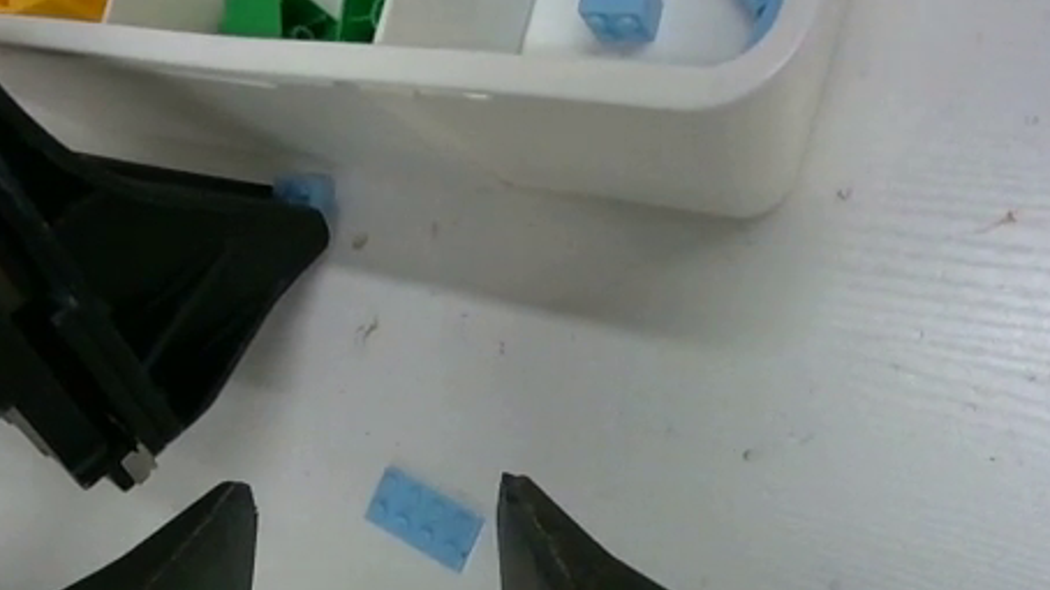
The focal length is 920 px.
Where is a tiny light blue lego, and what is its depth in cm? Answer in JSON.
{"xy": [318, 190], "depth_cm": 27.7}
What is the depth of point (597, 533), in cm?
22.3
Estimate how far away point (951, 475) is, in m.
0.188
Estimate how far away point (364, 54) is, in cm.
16.1
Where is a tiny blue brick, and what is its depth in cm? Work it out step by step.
Position in the image: (426, 519)
Endpoints: (410, 545), (438, 494)
Size in pixels = √((438 − 410)² + (545 − 494)²) = 58 px
Real size ≈ 1.5 cm
Depth = focal length × real size ÷ size in pixels = 920 × 1.5 ÷ 58 = 23.8 cm
